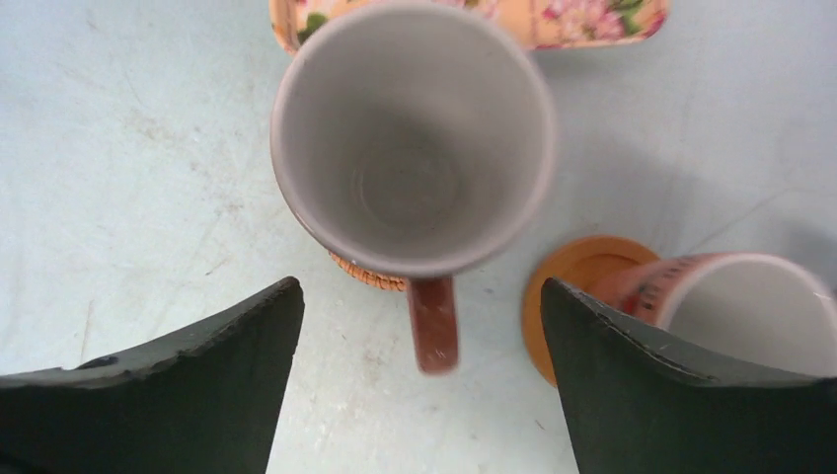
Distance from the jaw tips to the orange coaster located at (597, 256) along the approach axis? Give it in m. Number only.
0.056

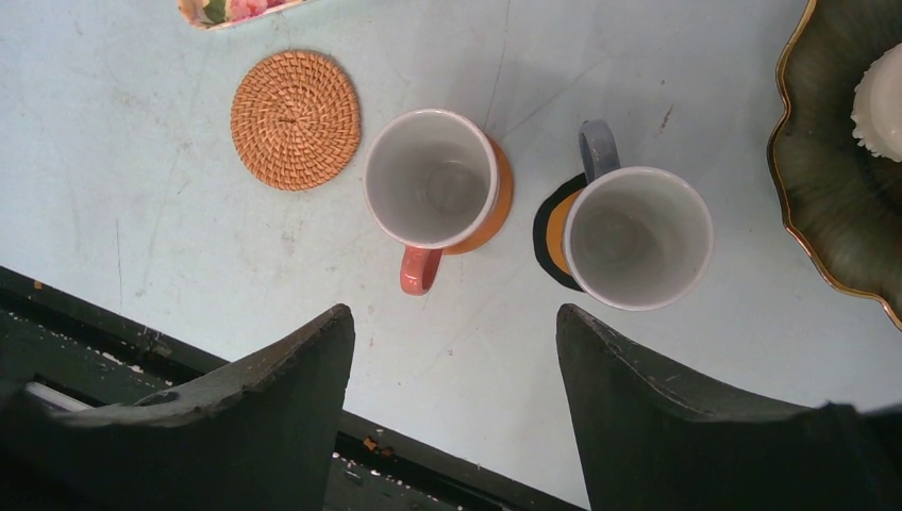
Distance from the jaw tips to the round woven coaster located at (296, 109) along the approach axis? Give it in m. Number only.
0.210

